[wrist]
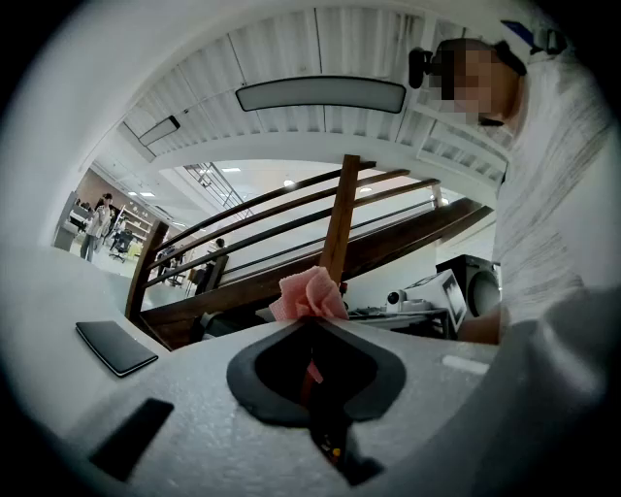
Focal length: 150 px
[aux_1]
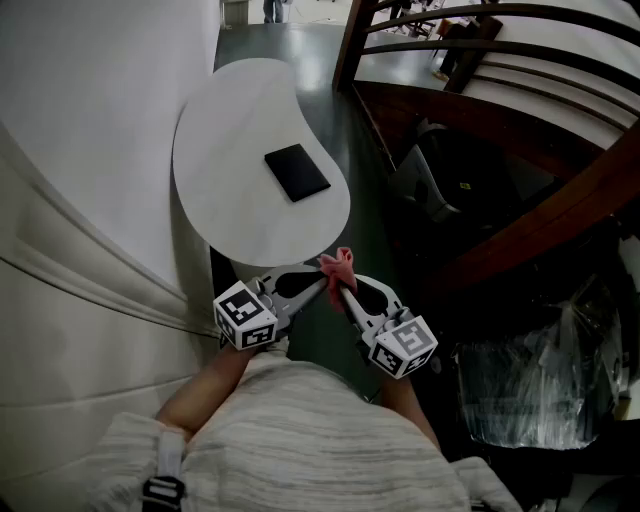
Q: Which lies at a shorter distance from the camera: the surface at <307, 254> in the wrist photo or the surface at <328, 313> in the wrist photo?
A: the surface at <328, 313> in the wrist photo
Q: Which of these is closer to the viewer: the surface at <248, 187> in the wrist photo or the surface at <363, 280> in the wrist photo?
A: the surface at <363, 280> in the wrist photo
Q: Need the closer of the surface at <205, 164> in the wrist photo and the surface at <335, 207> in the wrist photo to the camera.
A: the surface at <335, 207> in the wrist photo
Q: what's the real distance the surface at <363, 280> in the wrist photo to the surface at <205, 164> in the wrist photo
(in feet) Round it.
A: roughly 17 ft
